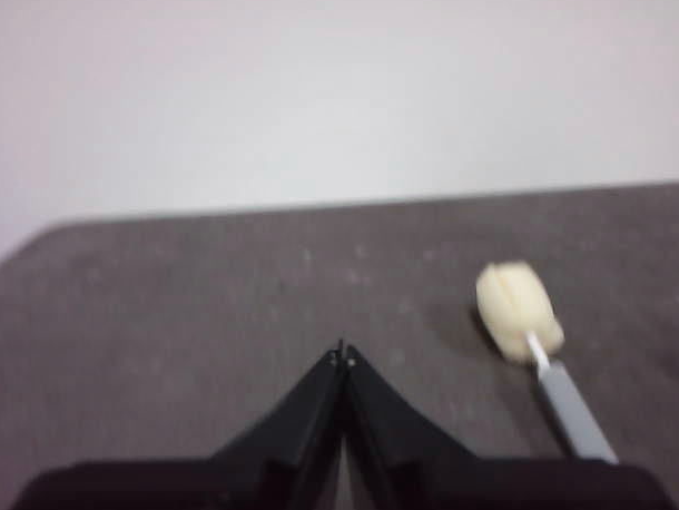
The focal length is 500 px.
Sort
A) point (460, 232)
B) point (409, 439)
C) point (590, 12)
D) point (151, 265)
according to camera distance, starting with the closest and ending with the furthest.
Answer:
1. point (409, 439)
2. point (151, 265)
3. point (460, 232)
4. point (590, 12)

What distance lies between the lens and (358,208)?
2.476 ft

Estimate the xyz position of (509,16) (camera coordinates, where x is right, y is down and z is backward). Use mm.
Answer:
(229, -322, -687)

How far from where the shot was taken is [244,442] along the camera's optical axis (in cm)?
8.4

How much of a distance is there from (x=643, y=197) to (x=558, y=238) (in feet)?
0.77

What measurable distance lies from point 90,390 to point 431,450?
366 millimetres

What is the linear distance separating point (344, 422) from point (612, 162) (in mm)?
813

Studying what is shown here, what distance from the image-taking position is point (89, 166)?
71.6 cm

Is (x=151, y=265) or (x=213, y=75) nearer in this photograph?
(x=151, y=265)

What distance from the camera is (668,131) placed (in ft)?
2.54

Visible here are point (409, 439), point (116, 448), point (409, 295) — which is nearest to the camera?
point (409, 439)

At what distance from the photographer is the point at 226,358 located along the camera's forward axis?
1.346ft

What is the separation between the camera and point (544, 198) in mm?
765

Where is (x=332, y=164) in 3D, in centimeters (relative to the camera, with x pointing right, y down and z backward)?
(-1.1, -13.4, -74.4)

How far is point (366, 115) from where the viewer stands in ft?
2.37

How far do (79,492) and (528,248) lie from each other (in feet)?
1.95

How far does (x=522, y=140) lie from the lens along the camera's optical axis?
0.76 meters

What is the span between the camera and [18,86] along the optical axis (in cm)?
67.1

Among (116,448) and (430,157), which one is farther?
(430,157)

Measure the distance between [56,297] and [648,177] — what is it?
0.84 metres

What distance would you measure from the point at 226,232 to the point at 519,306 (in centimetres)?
42.5

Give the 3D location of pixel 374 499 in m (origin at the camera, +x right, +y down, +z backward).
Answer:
(0.006, 0.041, -0.085)
